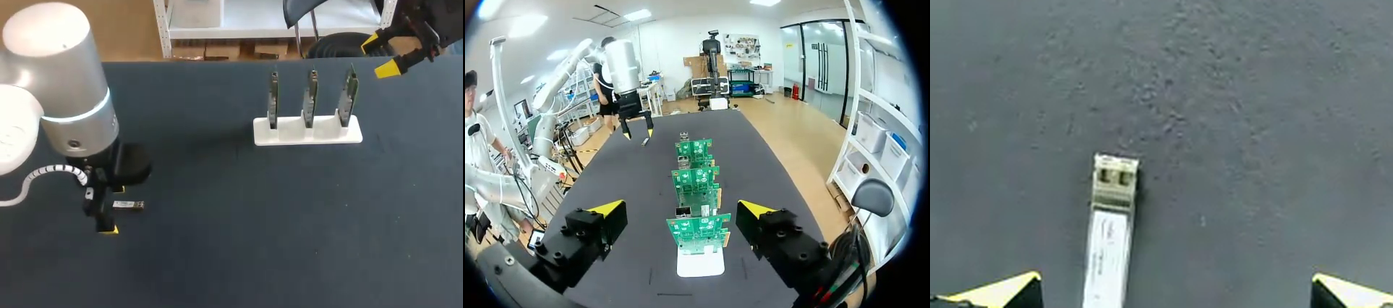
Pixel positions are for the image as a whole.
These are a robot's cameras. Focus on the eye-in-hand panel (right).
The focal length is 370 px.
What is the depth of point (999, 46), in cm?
12.4
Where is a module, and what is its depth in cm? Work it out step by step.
Location: (1106, 236)
Endpoints: (1086, 234), (1130, 238)
Size in the image = √((1130 - 1086)² + (238 - 234)²) = 44 px
Real size ≈ 1.4 cm
Depth = focal length × real size / size in the image = 370 × 1.4 / 44 = 11.8 cm
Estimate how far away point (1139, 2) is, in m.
0.12
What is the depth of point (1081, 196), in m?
0.12
